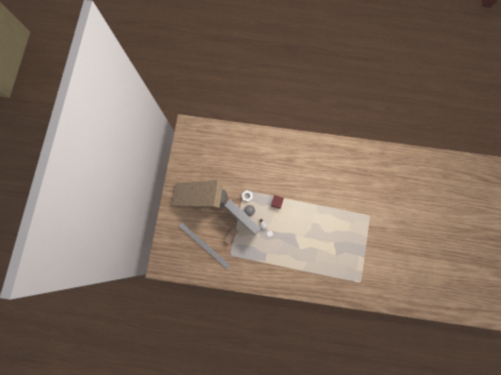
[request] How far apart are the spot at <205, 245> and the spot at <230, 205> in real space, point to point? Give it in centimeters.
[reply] 20
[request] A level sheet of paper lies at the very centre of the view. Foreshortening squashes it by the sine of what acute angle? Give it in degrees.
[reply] 78
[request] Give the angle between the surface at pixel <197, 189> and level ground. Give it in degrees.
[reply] 40
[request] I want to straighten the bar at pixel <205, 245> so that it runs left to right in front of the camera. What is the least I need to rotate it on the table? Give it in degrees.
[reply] 40
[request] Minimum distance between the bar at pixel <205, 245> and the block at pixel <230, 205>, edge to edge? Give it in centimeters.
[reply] 14
